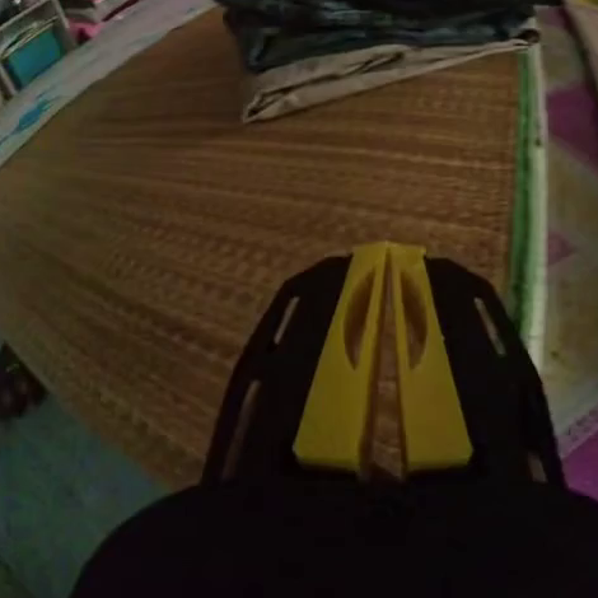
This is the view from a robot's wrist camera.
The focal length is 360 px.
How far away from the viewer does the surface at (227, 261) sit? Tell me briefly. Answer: 0.312 meters or so.
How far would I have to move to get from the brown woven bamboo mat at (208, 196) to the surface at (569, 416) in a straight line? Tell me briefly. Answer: It comes to 0.377 meters.
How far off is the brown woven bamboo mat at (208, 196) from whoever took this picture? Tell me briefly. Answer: 0.372 meters, roughly.
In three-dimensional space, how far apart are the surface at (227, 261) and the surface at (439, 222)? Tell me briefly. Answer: About 0.181 meters, straight-line.
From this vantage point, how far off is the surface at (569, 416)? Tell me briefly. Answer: 0.189 meters, roughly.
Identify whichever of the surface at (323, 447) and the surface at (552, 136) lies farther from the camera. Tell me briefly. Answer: That would be the surface at (552, 136).
